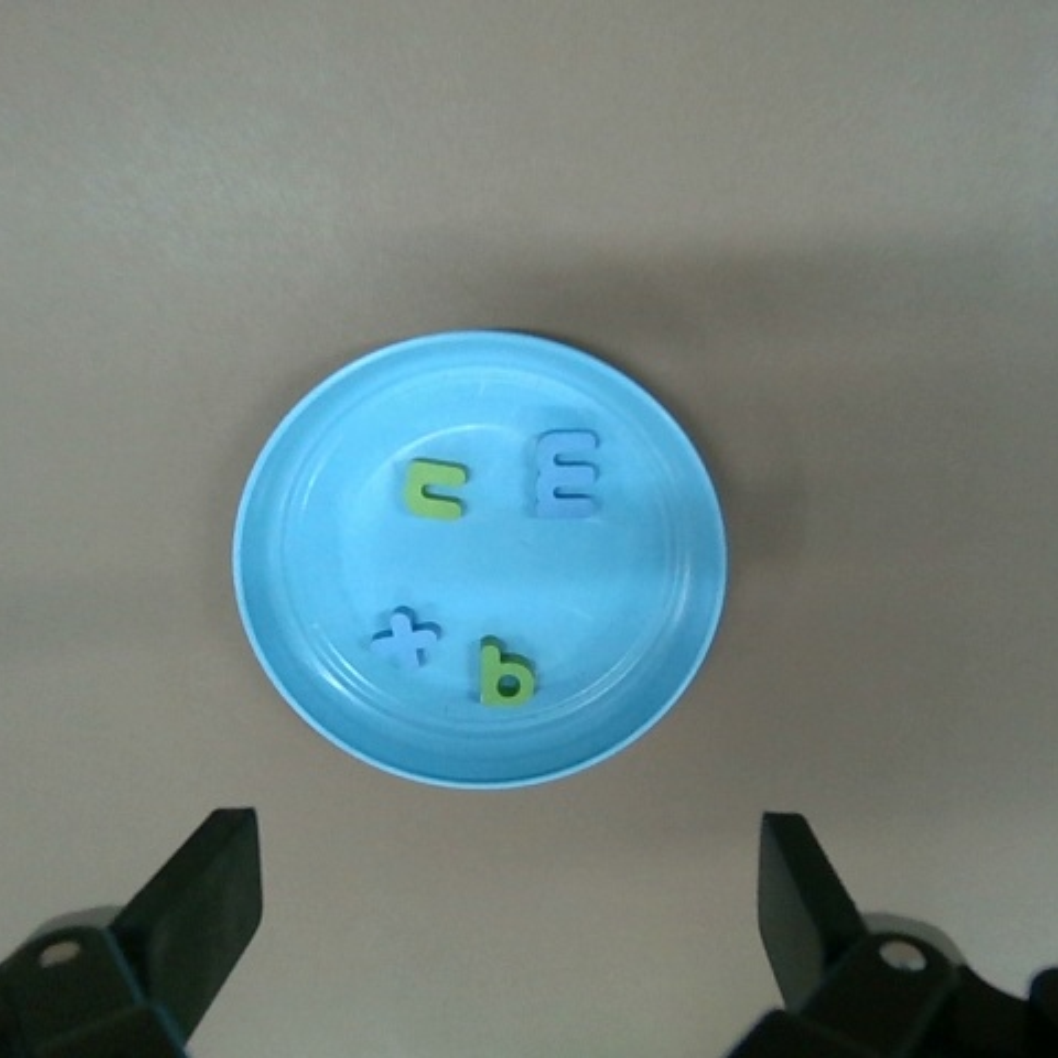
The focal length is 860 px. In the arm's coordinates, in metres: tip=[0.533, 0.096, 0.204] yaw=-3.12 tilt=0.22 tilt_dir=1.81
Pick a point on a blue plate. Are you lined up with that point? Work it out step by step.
Blue plate: at (479, 549)
Spot straight below the gripper: (513, 538)
Offset right in the picture: about -0.015 m
Offset up in the picture: about -0.005 m
Picture right, in the arm's axes = (cos(yaw), sin(yaw)) = (cos(-3.12), sin(-3.12)) = (-1.000, -0.022)
Picture up, in the arm's axes = (-sin(yaw), cos(yaw)) = (0.022, -1.000)
Move = offset right * picture right + offset up * picture up = -0.015 * (-1.000, -0.022) + (-0.005) * (0.022, -1.000) = (0.015, 0.005) m
Target = tip + move = (0.533, 0.096) + (0.015, 0.005) = (0.548, 0.101) m
Length of the move = sqrt(0.015^2 + 0.005^2) = 0.016 m
Lined up (within 0.02 m)? 0.016 < 0.02, so yes
